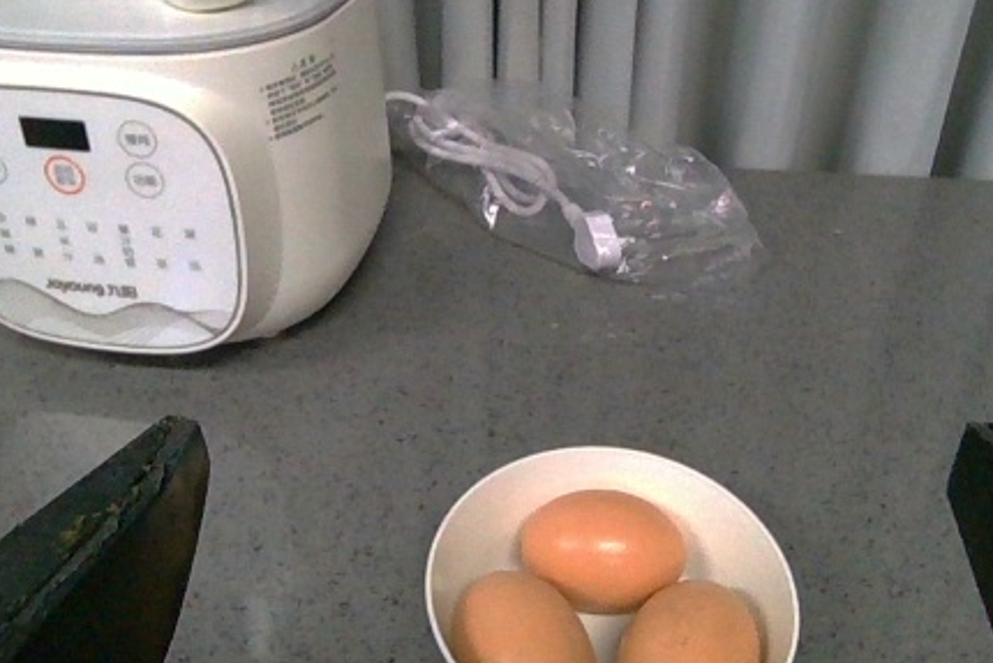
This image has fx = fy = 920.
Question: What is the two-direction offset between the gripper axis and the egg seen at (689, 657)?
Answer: The gripper should go 2.1 inches right and 7.0 inches down.

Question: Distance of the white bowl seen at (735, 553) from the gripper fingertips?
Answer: That's about 9.7 inches.

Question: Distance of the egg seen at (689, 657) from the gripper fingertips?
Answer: That's about 8.3 inches.

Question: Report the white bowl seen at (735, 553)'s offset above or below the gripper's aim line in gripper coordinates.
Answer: Shift 7.2 inches down.

